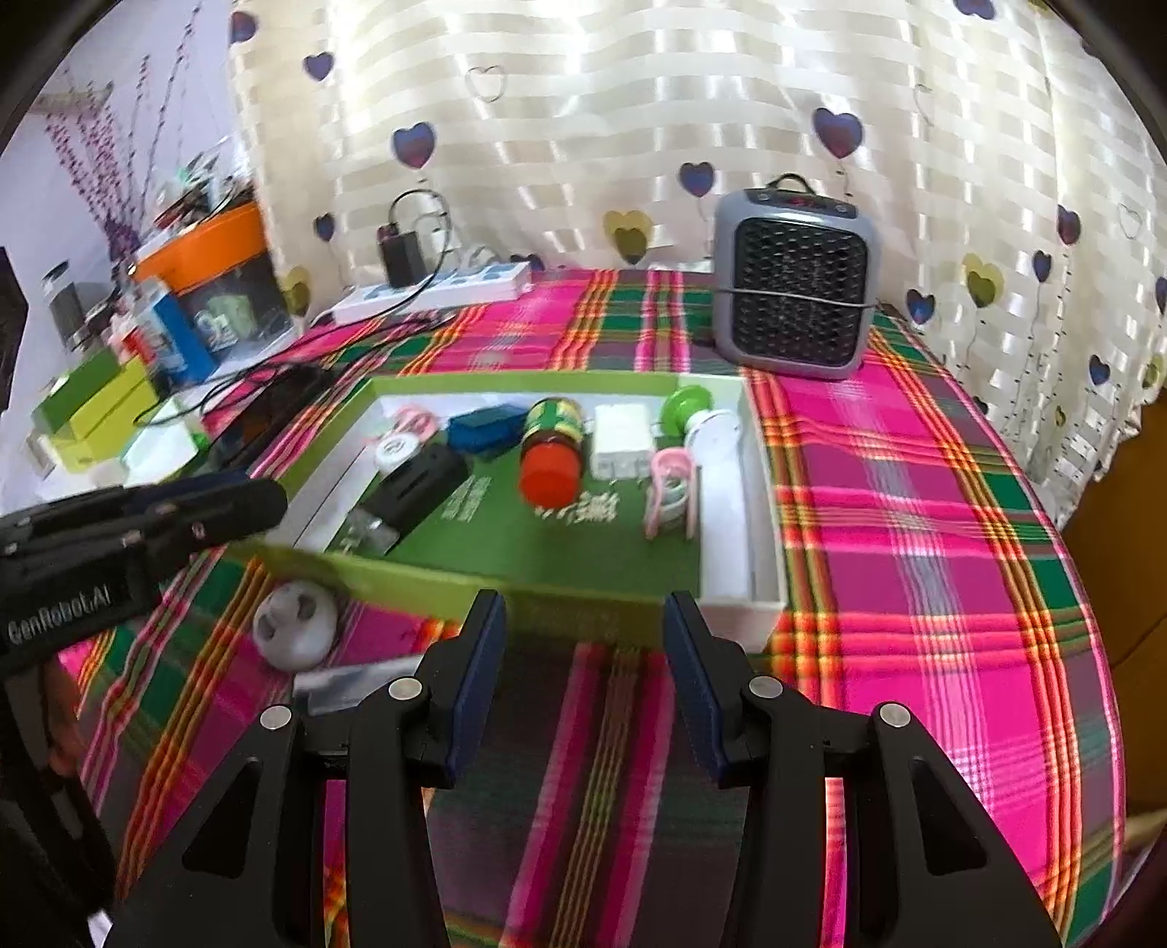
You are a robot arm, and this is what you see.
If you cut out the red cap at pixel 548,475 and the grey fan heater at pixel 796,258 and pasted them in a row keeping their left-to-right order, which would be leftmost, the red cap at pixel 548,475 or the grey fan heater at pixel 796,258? the red cap
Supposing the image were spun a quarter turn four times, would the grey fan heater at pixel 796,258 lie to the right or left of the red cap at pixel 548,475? right
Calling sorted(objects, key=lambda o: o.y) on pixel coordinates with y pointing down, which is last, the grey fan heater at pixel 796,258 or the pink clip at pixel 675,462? the pink clip
